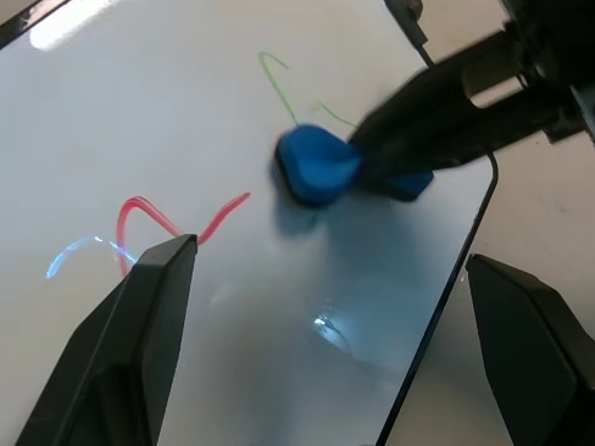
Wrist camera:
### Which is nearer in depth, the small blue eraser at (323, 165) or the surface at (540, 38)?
In the depth comparison of the small blue eraser at (323, 165) and the surface at (540, 38), the closer one is the surface at (540, 38).

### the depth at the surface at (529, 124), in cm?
The distance from the camera to the surface at (529, 124) is 17.2 cm.

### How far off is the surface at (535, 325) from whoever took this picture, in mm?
The surface at (535, 325) sits 92 mm from the camera.

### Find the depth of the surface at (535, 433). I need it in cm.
Measured from the camera, the surface at (535, 433) is 8.8 cm away.

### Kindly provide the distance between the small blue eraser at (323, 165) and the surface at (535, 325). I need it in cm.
The real-world distance between the small blue eraser at (323, 165) and the surface at (535, 325) is approximately 13.2 cm.

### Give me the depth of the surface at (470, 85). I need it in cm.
The z-distance from the camera to the surface at (470, 85) is 17.8 cm.

